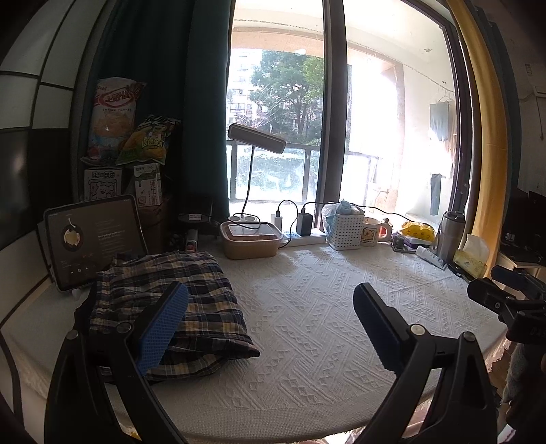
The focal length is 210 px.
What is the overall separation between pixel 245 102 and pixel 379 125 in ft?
6.495

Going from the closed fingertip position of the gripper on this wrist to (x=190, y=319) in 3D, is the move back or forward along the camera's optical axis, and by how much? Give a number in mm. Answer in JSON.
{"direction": "forward", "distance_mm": 109}

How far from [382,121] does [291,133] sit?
1902 mm

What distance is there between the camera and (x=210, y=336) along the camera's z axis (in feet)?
0.732

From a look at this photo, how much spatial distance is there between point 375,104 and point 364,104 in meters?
0.146

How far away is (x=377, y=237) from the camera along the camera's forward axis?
660 mm

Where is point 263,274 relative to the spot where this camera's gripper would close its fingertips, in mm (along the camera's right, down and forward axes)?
(-17, 79, 358)

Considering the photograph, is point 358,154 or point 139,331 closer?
point 139,331

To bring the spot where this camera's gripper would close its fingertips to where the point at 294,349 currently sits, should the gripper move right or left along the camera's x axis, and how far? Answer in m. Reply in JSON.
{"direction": "right", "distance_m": 0.036}

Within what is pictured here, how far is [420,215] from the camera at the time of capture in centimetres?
192.1

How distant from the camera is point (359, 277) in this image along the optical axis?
0.485m

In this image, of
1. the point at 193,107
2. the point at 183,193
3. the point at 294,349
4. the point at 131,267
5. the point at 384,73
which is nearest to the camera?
the point at 294,349

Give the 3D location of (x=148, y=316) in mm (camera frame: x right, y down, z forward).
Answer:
(-53, 40, 74)

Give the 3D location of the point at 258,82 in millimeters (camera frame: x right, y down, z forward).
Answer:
(-47, -541, 655)

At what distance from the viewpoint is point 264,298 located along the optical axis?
0.401m

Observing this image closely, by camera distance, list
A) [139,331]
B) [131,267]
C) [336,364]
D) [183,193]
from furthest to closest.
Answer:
[183,193], [131,267], [336,364], [139,331]

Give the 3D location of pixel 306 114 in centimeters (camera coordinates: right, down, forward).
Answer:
(13.6, -42.7, 71.5)

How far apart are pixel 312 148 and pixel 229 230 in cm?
45.7

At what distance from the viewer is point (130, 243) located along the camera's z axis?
1.334 ft

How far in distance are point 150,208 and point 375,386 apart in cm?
57.4

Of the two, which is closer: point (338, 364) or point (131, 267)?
point (338, 364)

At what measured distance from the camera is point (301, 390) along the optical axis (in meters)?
0.210

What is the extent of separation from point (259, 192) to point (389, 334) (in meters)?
0.719

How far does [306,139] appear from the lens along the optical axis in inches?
29.46

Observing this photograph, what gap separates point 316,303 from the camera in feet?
1.286

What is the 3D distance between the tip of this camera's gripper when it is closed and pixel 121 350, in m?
0.096

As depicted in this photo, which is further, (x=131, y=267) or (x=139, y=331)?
(x=131, y=267)
